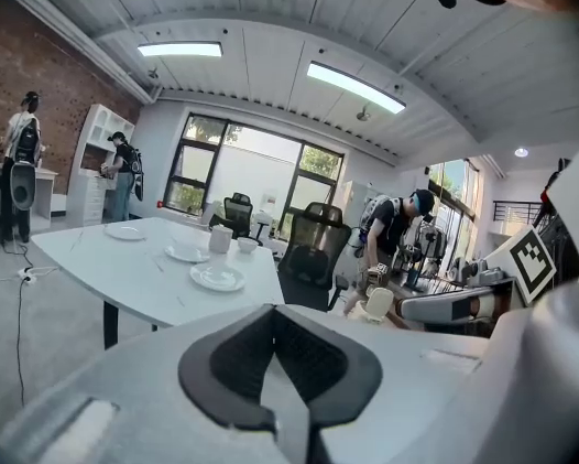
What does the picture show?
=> A wide-angle view of a bright workspace with a white table set with plates, black office chairs, large windows, and people in dark caps wearing backpack-like gear, with a black gripper in the foreground.
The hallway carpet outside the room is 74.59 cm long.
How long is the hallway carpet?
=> 74.59 cm
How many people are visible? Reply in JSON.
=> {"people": 3}
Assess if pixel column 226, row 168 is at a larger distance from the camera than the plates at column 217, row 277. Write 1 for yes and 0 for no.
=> 1
